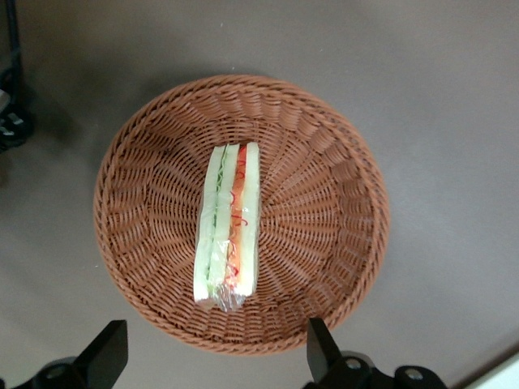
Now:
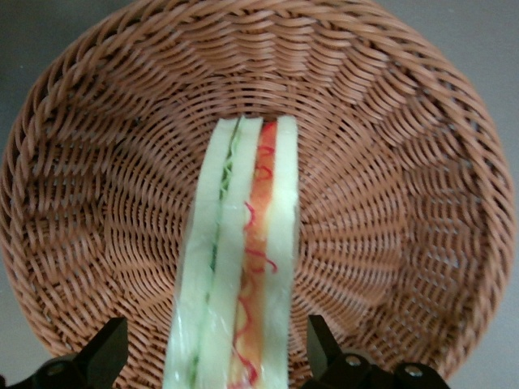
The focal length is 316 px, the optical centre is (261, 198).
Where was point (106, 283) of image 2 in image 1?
[152, 254]
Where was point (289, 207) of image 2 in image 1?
[254, 192]
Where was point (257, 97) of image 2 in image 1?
[236, 132]
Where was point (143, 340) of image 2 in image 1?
[178, 291]
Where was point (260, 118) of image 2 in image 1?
[238, 144]
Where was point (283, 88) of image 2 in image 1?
[251, 125]
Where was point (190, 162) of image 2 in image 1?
[199, 173]
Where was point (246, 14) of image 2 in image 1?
[223, 93]
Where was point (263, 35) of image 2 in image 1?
[234, 100]
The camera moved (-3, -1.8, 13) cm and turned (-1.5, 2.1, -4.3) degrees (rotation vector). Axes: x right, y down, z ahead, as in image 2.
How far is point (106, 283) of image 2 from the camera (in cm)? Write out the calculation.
Match in image 1: (152, 254)
Lens distortion: small
Corrected for the turn = (152, 254) rotated by (1.5, -2.1, 4.3) degrees = (136, 237)
Parallax in y = 237 - 283 = -46 px
Pixels from centre = 237 - 198 = 39 px
Depth = (focal length * move down - pixels from centre * move ahead) / parallax = (316 * (-1.8) - 39 * 13) / (-46) = (-568.8 - 507) / (-46) = -1075.8 / (-46) = 23.4 cm
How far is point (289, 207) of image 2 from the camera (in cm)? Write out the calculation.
Match in image 1: (254, 192)
Lens distortion: small
Corrected for the turn = (254, 192) rotated by (1.5, -2.1, 4.3) degrees = (243, 183)
Parallax in x = 243 - 289 = -46 px
Pixels from centre = 243 - 261 = -18 px
Depth = (focal length * move right - pixels from centre * move ahead) / parallax = (316 * (-3) - (-18) * 13) / (-46) = (-948 - (-234)) / (-46) = -714 / (-46) = 15.5 cm
